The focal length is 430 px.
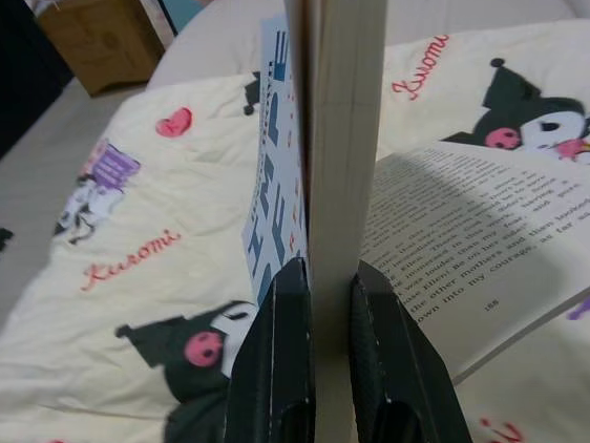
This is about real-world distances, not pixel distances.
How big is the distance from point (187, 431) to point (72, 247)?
1.142 ft

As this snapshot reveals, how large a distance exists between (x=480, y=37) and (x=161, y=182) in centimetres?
54.7

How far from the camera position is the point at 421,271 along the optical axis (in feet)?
0.453

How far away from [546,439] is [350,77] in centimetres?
35.0

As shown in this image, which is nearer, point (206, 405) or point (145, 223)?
point (206, 405)

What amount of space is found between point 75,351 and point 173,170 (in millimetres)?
298

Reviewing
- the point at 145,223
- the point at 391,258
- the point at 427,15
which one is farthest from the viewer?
the point at 427,15

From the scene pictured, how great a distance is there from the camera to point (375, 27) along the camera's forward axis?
0.258 ft

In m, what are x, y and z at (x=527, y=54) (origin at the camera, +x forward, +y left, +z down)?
(0.623, -0.336, -0.242)

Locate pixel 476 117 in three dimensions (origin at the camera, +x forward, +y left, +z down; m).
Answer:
(0.583, -0.245, -0.141)

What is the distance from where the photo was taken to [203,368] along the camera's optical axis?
0.440 m

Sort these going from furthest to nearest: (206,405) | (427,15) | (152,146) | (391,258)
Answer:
1. (427,15)
2. (152,146)
3. (206,405)
4. (391,258)

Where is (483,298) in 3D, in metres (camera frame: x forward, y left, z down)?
(0.121, -0.053, 0.022)

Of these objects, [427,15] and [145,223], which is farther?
[427,15]

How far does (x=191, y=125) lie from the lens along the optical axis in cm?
73.5

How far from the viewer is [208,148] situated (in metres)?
0.686

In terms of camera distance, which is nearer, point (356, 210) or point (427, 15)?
point (356, 210)

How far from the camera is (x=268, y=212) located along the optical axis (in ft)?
0.567

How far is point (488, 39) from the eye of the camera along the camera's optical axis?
0.664m

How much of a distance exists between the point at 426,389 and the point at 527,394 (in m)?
0.337

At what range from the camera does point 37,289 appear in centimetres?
59.5

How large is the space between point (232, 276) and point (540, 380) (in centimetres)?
32.3

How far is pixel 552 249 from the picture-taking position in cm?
12.9
